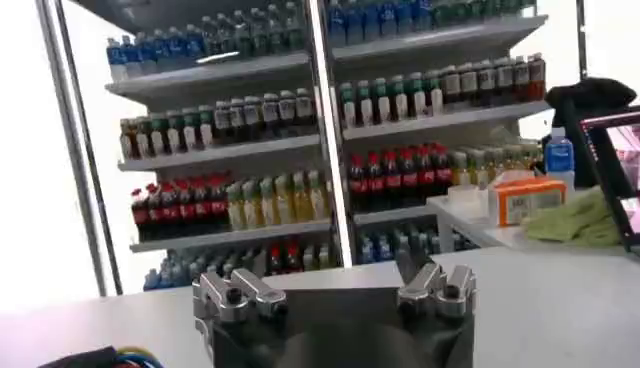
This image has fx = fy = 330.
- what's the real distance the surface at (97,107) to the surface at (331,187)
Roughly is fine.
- 171cm
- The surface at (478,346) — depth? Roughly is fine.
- 37cm
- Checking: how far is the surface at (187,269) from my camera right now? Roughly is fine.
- 147cm
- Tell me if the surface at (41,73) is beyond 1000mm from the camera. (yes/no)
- Yes
